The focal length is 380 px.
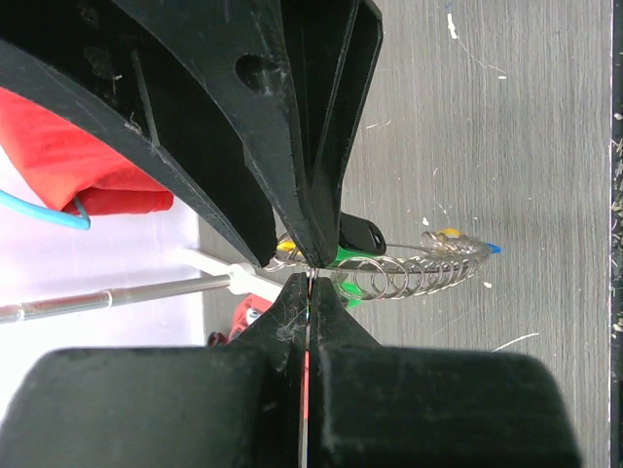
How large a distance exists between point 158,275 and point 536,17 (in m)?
0.738

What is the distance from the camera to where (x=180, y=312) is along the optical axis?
807 millimetres

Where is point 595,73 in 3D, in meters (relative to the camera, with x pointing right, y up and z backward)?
(0.275, 0.157, -0.365)

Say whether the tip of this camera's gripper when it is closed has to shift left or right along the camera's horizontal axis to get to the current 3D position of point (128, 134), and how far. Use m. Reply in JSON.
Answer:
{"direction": "left", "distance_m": 0.040}

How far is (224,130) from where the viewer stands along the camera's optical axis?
0.113m

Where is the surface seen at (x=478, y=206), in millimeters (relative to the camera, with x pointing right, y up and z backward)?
(195, 34, -444)

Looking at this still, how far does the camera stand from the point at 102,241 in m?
0.694

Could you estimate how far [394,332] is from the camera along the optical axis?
52.8 centimetres

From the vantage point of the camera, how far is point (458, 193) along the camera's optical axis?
45.8 centimetres

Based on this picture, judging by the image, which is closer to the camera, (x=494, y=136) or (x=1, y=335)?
(x=494, y=136)

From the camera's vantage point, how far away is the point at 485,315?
1.472ft

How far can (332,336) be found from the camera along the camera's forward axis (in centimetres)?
8.4

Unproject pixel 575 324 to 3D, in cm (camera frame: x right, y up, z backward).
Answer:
(27.4, -9.2, -39.1)

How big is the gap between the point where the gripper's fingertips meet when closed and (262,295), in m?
0.529

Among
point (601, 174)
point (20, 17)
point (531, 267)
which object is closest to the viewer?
point (20, 17)

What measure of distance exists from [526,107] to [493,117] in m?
0.034

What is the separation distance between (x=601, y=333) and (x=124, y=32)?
0.467 m

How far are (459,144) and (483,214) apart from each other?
87mm

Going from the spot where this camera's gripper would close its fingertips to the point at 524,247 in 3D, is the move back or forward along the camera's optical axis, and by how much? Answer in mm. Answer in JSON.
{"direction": "forward", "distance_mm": 267}

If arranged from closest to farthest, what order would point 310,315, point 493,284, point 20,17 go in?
point 20,17, point 310,315, point 493,284

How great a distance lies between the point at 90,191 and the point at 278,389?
36.4 centimetres

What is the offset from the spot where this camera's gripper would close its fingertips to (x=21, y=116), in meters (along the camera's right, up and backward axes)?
(-0.269, 0.128, -0.201)

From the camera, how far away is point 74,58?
0.071 meters

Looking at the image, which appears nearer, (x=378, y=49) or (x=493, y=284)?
(x=378, y=49)

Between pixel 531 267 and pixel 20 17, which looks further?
pixel 531 267

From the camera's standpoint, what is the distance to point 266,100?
0.235ft

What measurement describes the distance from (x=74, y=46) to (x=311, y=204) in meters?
0.062
